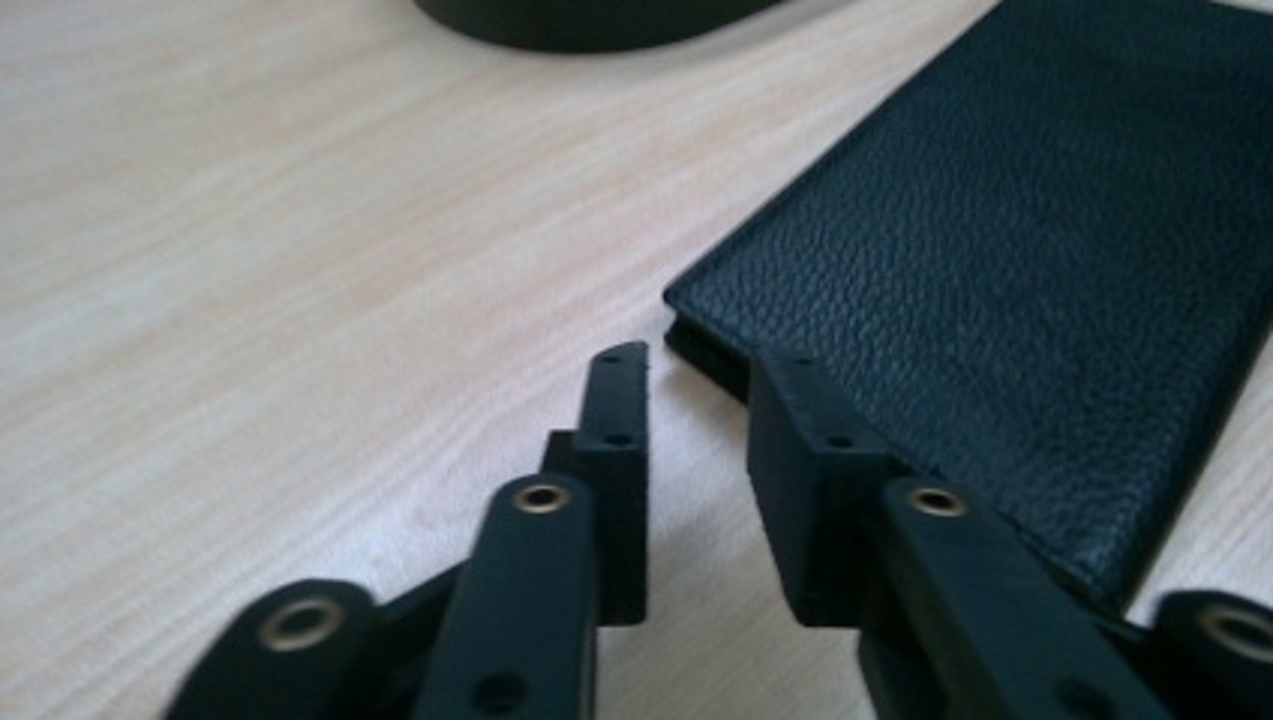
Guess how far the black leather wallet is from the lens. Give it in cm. 14.2 cm
